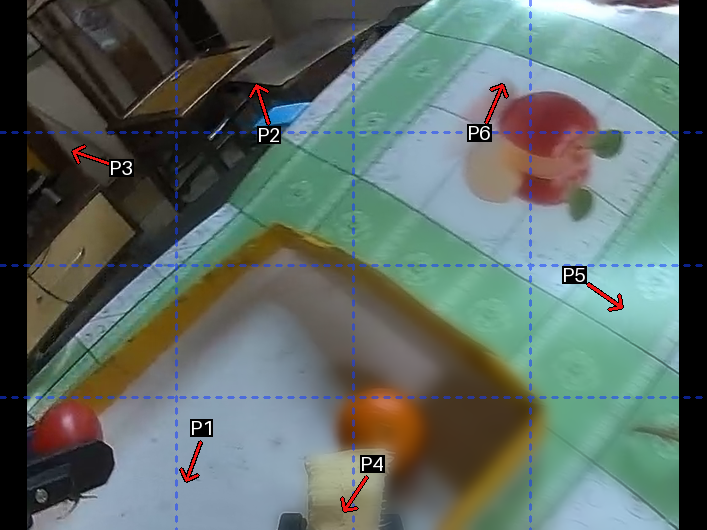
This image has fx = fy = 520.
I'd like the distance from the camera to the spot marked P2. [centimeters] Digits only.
130.7
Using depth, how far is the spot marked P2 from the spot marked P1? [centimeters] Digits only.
123.2
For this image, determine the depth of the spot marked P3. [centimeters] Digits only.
179.6
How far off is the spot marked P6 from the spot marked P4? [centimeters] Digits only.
28.7
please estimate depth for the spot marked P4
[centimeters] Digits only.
10.7
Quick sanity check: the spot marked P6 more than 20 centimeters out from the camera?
Yes.
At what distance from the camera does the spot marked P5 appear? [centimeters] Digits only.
22.8
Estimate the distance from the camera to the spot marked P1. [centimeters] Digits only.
23.6
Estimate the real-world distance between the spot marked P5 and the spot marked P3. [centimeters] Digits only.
203.2
